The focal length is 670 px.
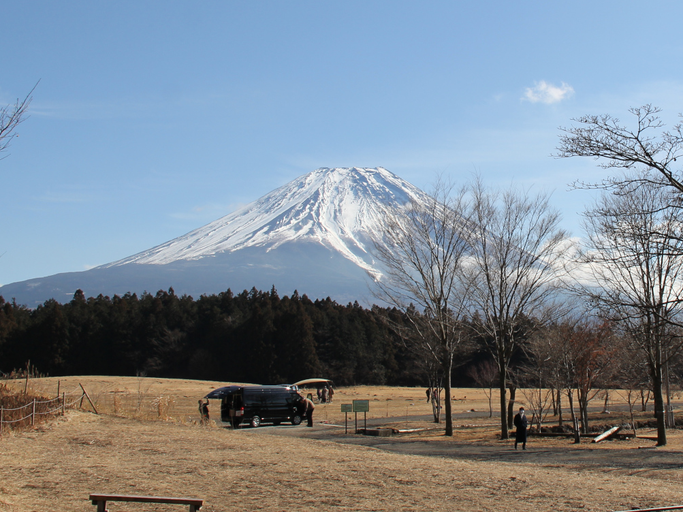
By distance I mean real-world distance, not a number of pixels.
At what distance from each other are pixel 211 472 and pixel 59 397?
44.3 ft

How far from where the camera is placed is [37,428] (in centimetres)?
2004

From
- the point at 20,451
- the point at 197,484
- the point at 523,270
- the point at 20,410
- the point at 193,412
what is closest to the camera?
the point at 197,484

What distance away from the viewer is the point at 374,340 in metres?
79.4

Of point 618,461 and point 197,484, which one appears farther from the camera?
point 618,461

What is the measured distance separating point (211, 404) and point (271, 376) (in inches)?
1091

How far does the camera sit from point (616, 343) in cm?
3045

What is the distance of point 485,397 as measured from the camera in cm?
5761

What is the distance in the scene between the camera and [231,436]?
21.5 m

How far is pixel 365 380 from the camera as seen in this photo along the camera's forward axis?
255 ft

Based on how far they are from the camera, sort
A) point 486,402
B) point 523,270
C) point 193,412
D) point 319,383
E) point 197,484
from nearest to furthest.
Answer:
point 197,484 < point 523,270 < point 193,412 < point 486,402 < point 319,383

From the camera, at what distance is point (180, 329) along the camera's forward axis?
7969 centimetres

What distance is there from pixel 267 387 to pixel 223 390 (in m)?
13.3

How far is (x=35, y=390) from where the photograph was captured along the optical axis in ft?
96.0

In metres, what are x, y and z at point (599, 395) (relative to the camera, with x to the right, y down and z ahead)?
(18.18, 9.85, 47.84)

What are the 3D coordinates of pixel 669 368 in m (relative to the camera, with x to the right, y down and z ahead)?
(15.60, 5.36, 32.34)

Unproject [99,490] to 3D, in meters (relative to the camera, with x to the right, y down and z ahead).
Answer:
(-4.45, 4.32, 12.48)

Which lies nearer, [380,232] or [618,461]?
[618,461]

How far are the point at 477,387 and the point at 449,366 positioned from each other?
5320cm

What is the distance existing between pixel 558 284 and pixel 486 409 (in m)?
23.5

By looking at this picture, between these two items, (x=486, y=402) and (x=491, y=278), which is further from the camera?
(x=486, y=402)

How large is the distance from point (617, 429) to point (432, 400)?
35.8 ft

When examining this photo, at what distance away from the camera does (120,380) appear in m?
56.1
